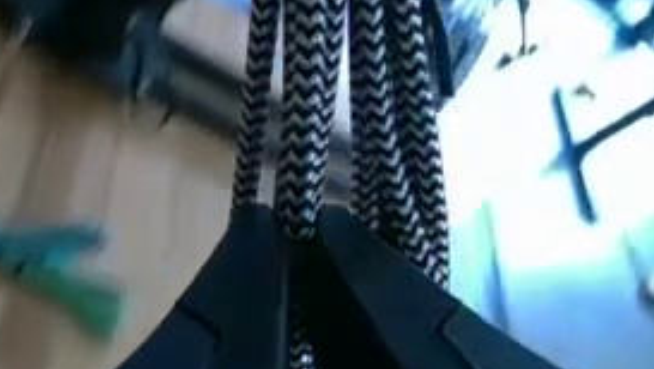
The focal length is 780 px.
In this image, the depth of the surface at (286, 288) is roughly 8.3 cm.
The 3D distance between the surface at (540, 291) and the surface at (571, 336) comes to 16.7 cm.
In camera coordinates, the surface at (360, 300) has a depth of 7.8 cm.
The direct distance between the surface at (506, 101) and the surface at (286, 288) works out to 339.7 cm.
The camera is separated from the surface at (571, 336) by 268.6 cm.
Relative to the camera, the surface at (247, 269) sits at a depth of 8.4 cm.
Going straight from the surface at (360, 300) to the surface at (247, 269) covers 1.3 cm.
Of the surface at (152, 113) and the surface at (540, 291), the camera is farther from the surface at (540, 291).
